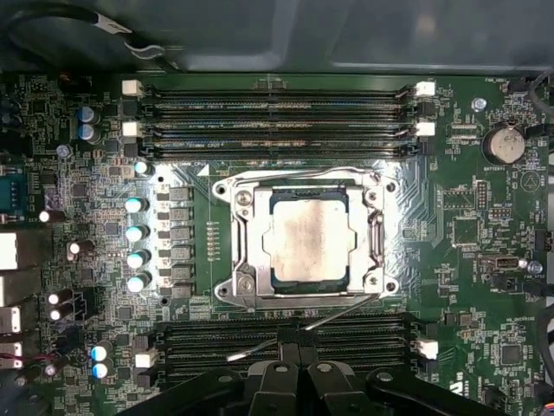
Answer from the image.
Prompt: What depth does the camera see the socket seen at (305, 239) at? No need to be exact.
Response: 18 cm.

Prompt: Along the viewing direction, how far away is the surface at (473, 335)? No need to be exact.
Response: 20 cm.

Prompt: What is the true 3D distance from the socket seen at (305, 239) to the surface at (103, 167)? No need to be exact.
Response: 12 cm.

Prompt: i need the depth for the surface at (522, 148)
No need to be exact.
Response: 19 cm.

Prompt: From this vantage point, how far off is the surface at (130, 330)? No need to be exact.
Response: 19 cm.

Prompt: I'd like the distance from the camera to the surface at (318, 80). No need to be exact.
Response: 19 cm.

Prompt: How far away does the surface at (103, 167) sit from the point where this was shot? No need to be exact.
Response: 18 cm.

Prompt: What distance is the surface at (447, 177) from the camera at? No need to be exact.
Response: 20 cm.

